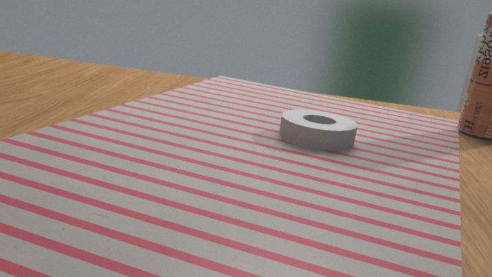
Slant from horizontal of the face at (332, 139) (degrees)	90
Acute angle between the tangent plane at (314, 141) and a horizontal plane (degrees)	90
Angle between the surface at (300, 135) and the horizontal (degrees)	90
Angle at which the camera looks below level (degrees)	17
